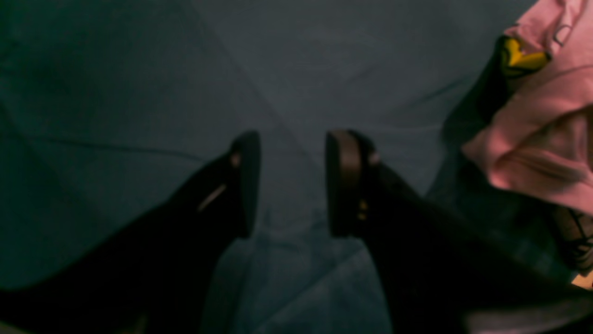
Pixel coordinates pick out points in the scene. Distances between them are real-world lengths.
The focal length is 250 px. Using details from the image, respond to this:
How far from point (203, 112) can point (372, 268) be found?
0.171 m

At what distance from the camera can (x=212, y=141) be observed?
0.570ft

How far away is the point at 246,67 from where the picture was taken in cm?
16.9

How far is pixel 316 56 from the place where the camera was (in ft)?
0.569

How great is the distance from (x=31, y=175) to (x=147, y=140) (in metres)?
0.080

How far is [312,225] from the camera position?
0.190 meters

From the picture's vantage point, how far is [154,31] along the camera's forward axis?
16.1 centimetres

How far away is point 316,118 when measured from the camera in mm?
179

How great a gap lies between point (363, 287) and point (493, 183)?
0.121 metres

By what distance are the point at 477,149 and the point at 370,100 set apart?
0.267 ft

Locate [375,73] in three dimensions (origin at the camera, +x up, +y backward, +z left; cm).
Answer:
(6.8, -17.9, -5.3)

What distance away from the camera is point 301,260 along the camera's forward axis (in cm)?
19.2

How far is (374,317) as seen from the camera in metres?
0.204

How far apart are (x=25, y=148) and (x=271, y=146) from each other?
0.529ft

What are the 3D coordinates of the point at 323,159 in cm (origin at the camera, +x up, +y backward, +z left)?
(0.7, -18.4, -1.6)

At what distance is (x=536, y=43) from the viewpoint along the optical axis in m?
0.169

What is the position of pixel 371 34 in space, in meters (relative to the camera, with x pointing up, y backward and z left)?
(0.094, -0.175, -0.049)

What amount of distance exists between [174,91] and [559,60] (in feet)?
0.812
